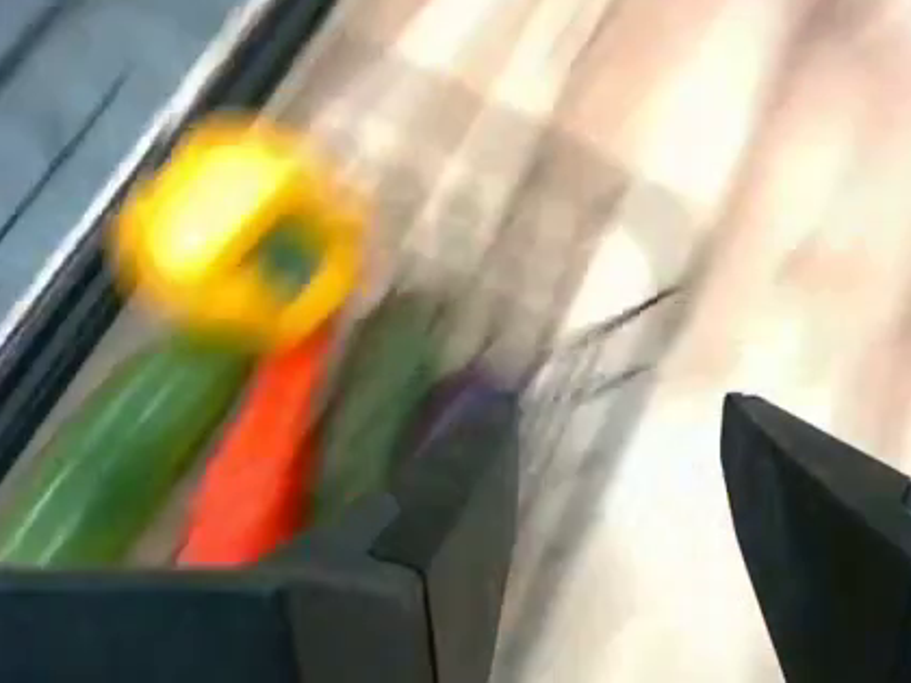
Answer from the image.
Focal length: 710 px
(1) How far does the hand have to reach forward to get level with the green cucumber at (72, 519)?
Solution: 4.5 inches.
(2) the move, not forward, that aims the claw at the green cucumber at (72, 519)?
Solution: Left: 7.4 inches, down: 4.2 inches.
